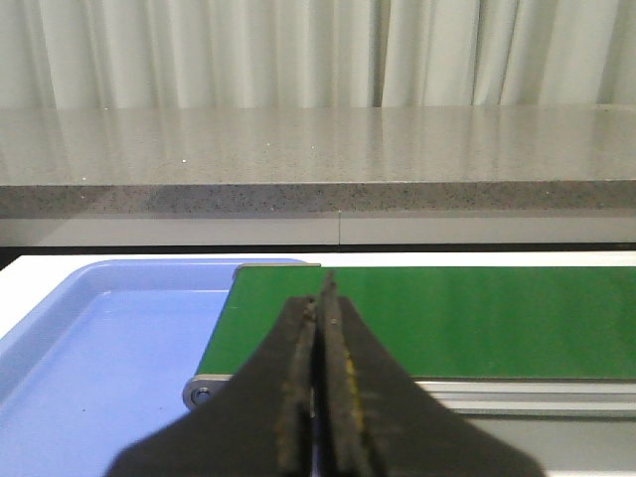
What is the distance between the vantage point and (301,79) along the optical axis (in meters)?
1.165

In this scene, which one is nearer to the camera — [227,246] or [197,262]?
[197,262]

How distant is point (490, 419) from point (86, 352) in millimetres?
339

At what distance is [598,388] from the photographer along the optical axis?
29.8 cm

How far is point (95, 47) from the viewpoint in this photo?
3.735 feet

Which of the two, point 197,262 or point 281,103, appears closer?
point 197,262

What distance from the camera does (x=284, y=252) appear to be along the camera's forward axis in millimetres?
648

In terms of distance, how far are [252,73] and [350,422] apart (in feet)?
3.789

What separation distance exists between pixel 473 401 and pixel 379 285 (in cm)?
12.9

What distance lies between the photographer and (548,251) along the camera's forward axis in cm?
62.8

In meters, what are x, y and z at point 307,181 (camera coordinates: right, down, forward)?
(-0.014, -0.044, 0.606)

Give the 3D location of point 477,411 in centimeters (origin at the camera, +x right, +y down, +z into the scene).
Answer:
(9.9, 12.2, 30.7)

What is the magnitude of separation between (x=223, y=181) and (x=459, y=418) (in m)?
0.567

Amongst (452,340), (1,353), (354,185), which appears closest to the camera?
(452,340)

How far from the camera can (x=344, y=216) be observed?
62.1 cm

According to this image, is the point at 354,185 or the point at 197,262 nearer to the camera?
the point at 197,262

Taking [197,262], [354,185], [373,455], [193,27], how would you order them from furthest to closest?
[193,27] → [354,185] → [197,262] → [373,455]

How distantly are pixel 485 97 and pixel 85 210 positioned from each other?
3.039ft

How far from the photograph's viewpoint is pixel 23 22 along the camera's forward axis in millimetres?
1098

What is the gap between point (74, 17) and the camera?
110.2cm

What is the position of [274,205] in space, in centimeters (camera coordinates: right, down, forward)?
(-5.5, -1.4, 61.1)

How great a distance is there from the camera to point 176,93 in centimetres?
116.5

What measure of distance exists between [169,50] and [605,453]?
43.66 inches
